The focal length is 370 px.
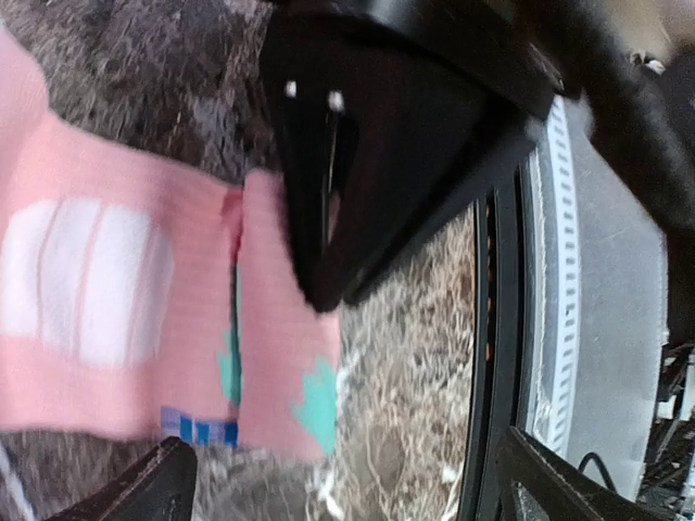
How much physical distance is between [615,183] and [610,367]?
0.594ft

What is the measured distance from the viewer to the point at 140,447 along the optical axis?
0.325 feet

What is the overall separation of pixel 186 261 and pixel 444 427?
0.459 feet

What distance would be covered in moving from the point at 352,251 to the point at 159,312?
0.061 m

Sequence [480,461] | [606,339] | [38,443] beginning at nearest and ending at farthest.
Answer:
[38,443] < [480,461] < [606,339]

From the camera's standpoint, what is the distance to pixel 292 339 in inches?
4.37

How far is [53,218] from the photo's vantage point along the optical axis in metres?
0.088

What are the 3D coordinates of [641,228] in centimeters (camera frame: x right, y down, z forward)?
(36.9, -4.1, 34.9)

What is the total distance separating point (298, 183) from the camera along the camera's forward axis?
0.105 metres

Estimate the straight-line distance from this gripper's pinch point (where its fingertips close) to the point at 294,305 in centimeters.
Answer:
4.8

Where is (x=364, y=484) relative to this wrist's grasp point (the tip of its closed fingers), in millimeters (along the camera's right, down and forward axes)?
(9, 42, 49)

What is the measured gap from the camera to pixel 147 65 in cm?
10.4

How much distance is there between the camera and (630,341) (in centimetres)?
31.5

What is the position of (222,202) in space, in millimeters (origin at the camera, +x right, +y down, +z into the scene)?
(-38, -19, 116)

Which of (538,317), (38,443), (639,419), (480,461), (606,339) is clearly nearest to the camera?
(38,443)

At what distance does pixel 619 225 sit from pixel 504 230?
0.217 metres

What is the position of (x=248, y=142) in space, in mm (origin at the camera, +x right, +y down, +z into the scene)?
(-31, -42, 123)

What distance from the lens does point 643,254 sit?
350 mm

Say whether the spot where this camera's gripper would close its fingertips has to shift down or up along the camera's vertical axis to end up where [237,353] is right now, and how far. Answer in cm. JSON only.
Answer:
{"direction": "up", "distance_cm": 2.5}

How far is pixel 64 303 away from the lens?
0.087 meters

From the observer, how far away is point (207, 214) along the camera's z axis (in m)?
0.113

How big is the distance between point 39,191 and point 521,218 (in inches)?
9.14

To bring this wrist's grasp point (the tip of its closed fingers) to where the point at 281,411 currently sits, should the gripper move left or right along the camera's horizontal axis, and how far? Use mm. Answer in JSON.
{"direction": "left", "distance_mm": 20}

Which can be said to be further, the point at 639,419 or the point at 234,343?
the point at 639,419

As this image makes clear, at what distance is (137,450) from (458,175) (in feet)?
0.412

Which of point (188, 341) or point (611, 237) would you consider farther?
point (611, 237)
